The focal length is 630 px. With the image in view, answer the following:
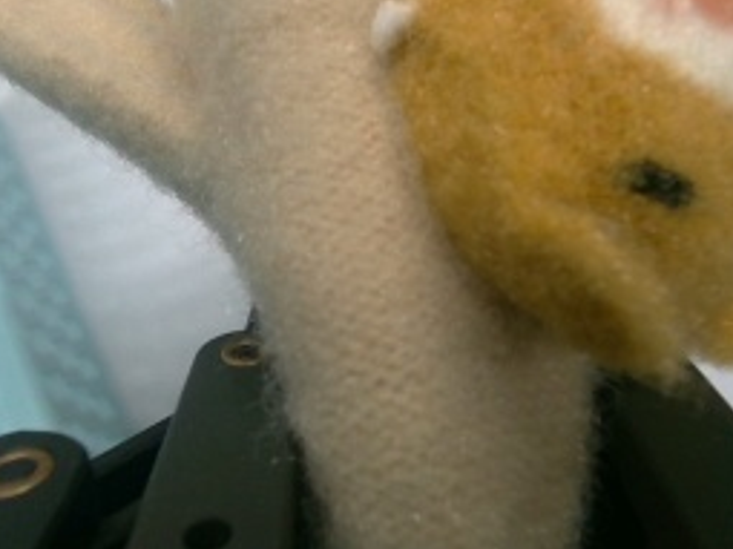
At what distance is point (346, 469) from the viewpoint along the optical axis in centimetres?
6.4

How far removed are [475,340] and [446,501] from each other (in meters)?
0.017

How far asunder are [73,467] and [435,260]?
0.042m

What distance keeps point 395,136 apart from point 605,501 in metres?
0.047

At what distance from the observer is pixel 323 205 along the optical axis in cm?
6.5

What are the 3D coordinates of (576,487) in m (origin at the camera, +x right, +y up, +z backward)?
(0.023, -0.023, -0.068)

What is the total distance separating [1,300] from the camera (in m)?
0.154

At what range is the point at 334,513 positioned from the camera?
2.54 inches

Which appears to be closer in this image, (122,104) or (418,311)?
(418,311)

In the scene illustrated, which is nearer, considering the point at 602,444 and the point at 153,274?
the point at 602,444

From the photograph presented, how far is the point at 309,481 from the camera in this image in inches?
2.61

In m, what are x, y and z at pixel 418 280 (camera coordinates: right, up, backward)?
(0.005, -0.001, -0.063)

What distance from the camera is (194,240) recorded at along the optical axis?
9.49 inches

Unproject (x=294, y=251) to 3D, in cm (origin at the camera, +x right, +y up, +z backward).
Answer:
(-0.8, 0.2, -6.6)

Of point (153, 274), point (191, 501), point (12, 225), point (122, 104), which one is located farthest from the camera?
point (153, 274)

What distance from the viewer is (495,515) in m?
0.065

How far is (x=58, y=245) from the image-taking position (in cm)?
24.1

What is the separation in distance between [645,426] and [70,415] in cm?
14.5

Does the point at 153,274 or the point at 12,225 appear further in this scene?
the point at 153,274

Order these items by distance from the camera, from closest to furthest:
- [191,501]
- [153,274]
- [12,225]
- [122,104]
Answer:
[191,501] < [122,104] < [12,225] < [153,274]

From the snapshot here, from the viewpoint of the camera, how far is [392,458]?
0.207ft

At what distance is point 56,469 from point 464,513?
0.042 metres
